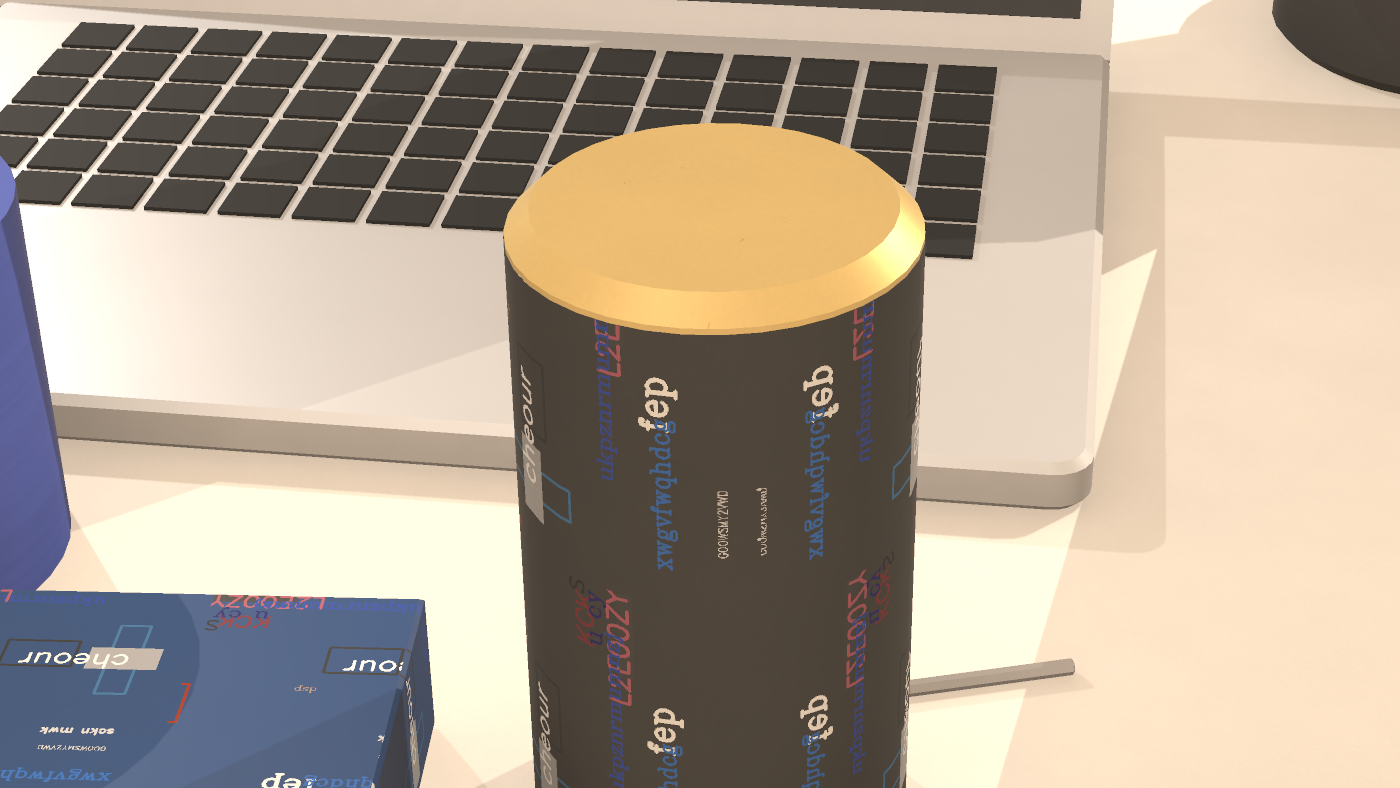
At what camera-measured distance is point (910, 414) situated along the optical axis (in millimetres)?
411

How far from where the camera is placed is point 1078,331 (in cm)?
59.1

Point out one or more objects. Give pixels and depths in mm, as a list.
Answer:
- can (717, 459): 391 mm

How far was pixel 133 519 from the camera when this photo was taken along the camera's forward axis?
0.55m

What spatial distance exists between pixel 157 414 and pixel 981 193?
0.21m

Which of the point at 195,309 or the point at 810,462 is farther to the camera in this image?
the point at 195,309

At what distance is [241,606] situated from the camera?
0.47m

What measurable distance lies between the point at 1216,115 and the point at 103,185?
0.984 feet

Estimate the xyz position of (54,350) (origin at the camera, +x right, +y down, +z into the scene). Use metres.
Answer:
(-0.146, -0.010, 0.589)

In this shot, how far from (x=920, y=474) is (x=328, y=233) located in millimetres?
173

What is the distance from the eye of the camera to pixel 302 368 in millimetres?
581

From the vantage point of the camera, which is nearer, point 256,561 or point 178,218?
point 256,561

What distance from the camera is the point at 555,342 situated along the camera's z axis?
39.2 centimetres

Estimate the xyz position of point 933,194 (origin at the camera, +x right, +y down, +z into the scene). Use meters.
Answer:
(0.058, -0.050, 0.648)

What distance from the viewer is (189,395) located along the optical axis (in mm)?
571

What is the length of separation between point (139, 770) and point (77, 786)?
0.034 feet

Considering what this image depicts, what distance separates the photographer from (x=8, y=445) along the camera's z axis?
0.51 meters

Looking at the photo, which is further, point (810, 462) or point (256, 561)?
point (256, 561)
